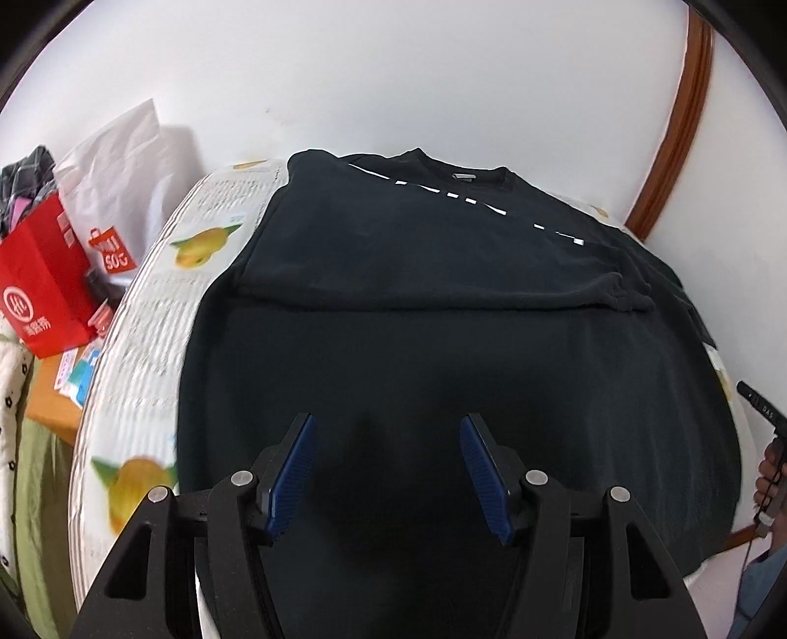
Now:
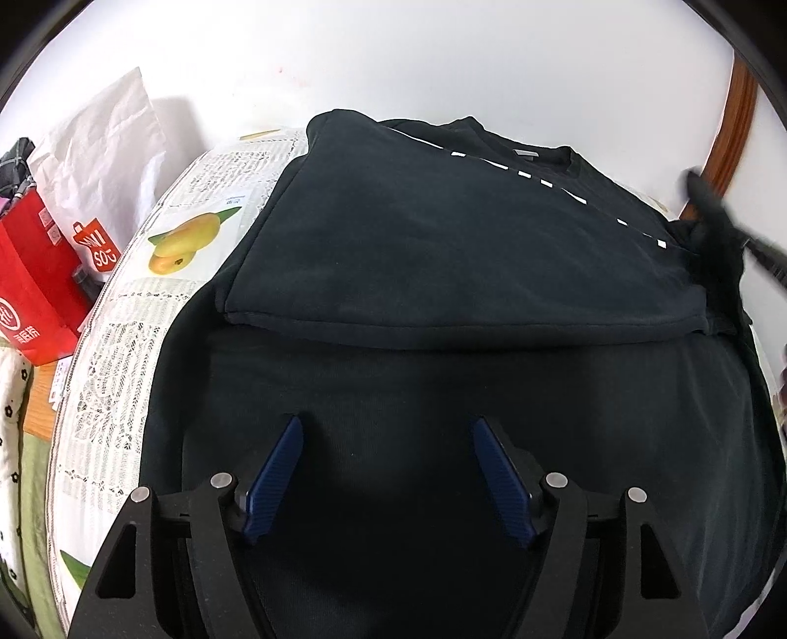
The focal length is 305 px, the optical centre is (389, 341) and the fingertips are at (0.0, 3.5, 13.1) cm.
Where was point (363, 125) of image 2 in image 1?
[329, 162]
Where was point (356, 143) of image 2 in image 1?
[324, 176]
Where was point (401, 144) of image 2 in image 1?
[357, 176]
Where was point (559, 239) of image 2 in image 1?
[468, 242]
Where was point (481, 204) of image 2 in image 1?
[416, 217]
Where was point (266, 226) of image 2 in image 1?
[264, 234]
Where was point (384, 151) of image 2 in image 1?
[345, 181]
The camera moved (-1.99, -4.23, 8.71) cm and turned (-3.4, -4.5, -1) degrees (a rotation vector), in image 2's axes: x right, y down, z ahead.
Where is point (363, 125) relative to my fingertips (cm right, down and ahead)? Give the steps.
Match in image 1: (329, 162)
Lens distortion: too large to triangulate
Estimated depth ≈ 22.1 cm
Right of the camera ≈ -2.3 cm
Down from the camera ≈ -19.2 cm
From the fingertips = (right, down, depth) − fingertips = (-2.3, -19.2, 22.1) − (0.0, 3.5, 13.1) = (-2.3, -22.7, 9.0) cm
Would closing now pinch that exact spot? no
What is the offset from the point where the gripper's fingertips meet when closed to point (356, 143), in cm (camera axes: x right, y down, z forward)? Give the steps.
Match in image 1: (324, 176)
Lens distortion: too large to triangulate
Estimated depth ≈ 21.2 cm
Right of the camera ≈ -2.7 cm
Down from the camera ≈ -16.3 cm
From the fingertips = (right, down, depth) − fingertips = (-2.7, -16.3, 21.2) − (0.0, 3.5, 13.1) = (-2.7, -19.8, 8.1) cm
Would closing now pinch that exact spot? no
